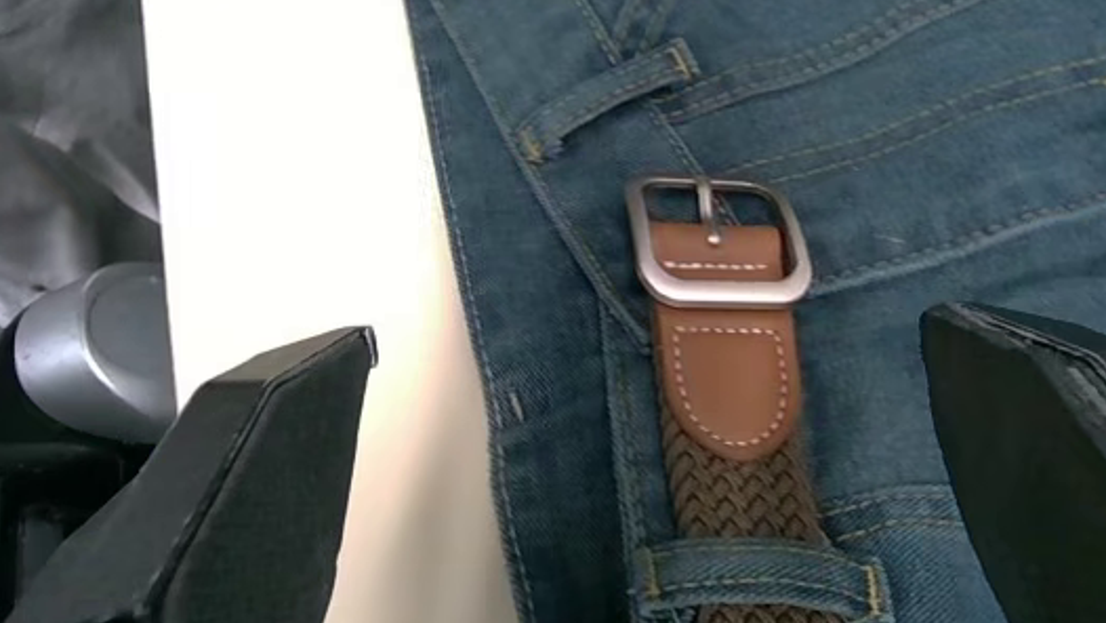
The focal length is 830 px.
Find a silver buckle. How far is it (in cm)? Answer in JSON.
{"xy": [701, 293], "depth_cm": 18.9}
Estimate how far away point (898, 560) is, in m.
0.178
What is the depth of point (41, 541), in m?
0.320
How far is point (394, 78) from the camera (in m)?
0.275
